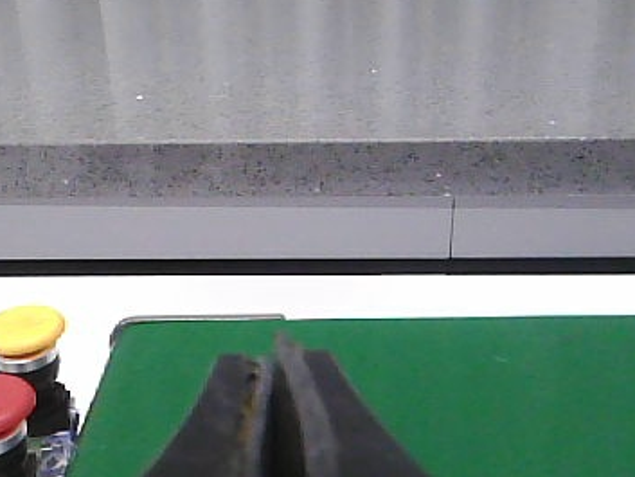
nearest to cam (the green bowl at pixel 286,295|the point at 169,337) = not visible
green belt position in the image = 553,427
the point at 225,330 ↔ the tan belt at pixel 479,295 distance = tan belt not found
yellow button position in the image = 24,333
